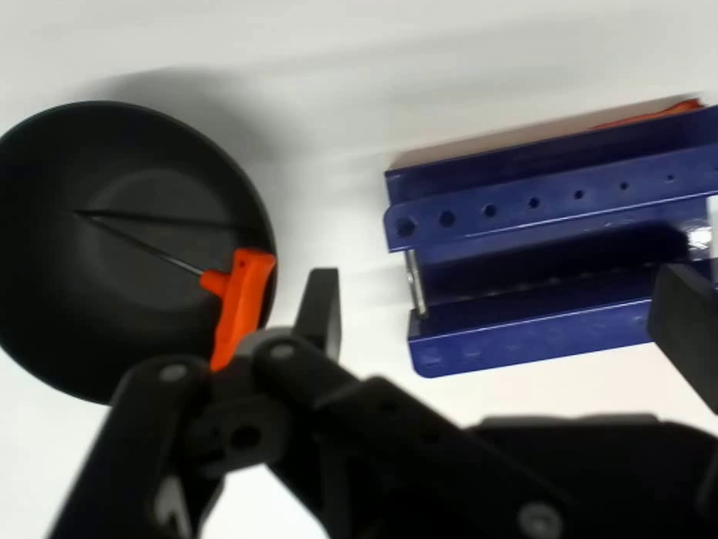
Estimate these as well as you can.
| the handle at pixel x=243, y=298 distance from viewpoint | 35.7 centimeters. |
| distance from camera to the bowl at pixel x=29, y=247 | 39.7 centimeters. |
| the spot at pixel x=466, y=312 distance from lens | 37.3 centimeters. |
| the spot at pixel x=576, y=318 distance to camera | 34.3 centimeters. |
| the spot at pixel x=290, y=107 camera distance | 39.1 centimeters. |
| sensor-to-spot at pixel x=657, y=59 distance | 34.6 centimeters. |
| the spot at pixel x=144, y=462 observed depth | 8.4 centimeters. |
